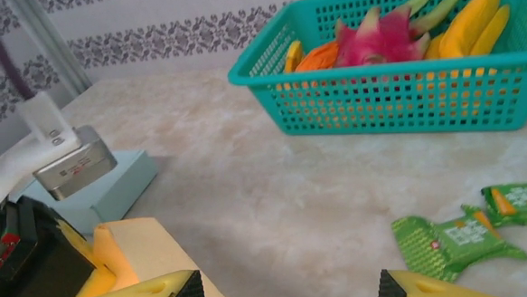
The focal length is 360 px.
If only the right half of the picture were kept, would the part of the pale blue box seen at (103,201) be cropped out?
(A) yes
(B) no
A

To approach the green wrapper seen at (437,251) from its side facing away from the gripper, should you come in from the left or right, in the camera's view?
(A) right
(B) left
A

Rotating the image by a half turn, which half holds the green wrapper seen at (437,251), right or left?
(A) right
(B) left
B

